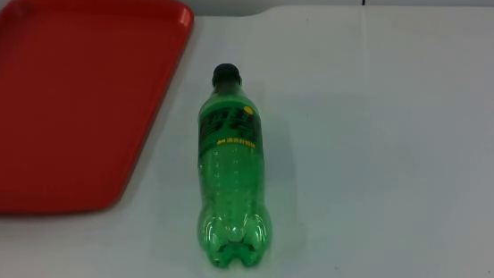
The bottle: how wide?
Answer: Maybe 5.8cm.
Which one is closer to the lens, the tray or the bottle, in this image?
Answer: It's the bottle.
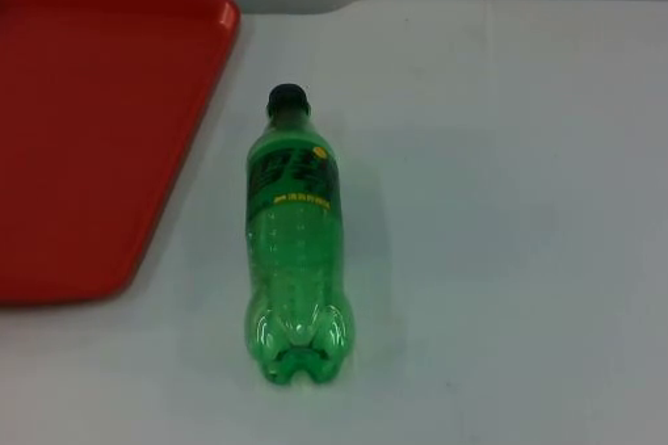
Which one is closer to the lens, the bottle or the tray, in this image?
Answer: It's the bottle.
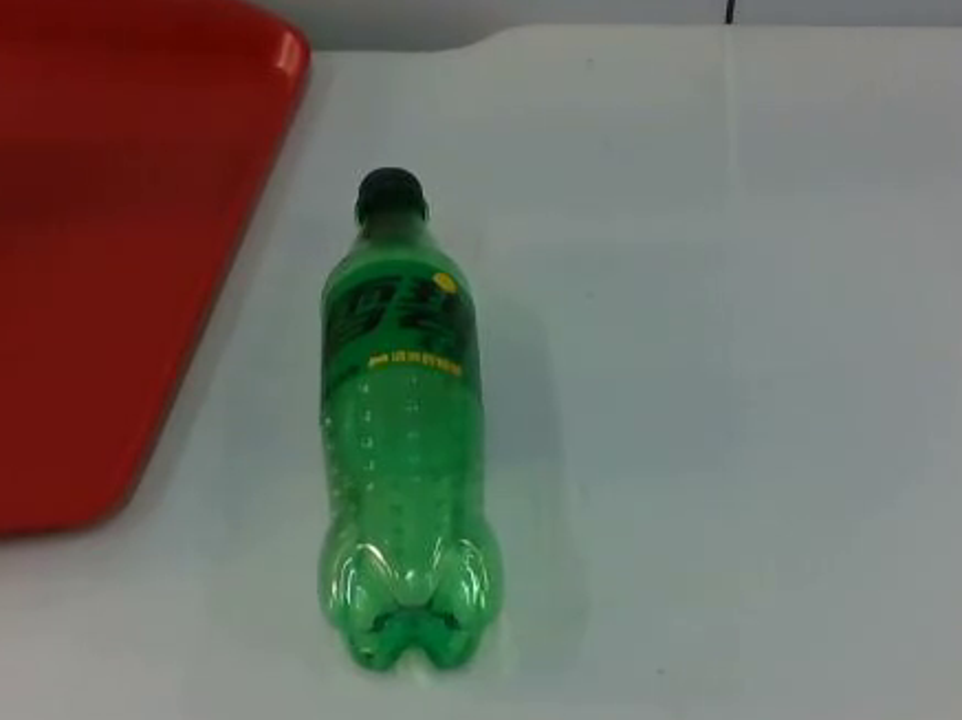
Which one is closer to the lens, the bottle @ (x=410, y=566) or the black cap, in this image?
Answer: It's the bottle.
